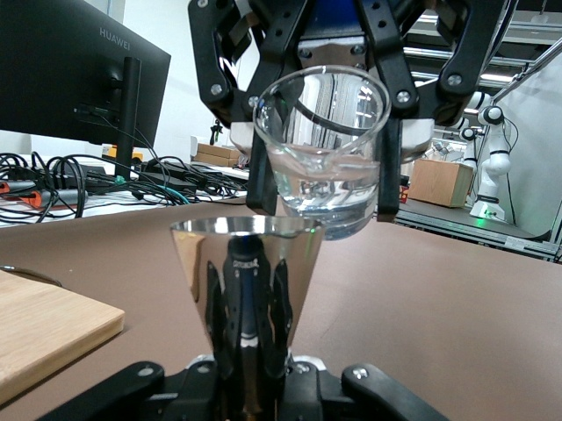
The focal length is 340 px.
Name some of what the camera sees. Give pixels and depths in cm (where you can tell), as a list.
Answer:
- jigger [247,290]: 8.7 cm
- tilted glass [324,145]

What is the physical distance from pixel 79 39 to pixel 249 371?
932 mm

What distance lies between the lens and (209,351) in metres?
0.274

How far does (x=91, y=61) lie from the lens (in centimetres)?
81.6

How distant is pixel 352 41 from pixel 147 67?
103.1cm

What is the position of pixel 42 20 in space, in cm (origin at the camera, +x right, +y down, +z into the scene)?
(-49.1, -39.4, 68.6)

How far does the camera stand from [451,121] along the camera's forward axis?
0.551ft

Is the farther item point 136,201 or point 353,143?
point 136,201

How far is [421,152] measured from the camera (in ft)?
0.516

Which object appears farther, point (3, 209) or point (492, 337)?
point (3, 209)

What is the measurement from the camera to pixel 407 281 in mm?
568

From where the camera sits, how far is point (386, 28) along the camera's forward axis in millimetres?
155

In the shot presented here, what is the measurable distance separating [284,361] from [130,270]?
351 millimetres

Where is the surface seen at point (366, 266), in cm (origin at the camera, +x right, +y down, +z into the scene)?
(14.6, 9.2, 60.3)

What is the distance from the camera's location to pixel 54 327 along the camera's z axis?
241 millimetres

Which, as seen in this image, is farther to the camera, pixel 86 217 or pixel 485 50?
pixel 86 217

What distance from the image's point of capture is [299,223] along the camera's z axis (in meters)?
0.120

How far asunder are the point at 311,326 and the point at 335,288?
0.124m
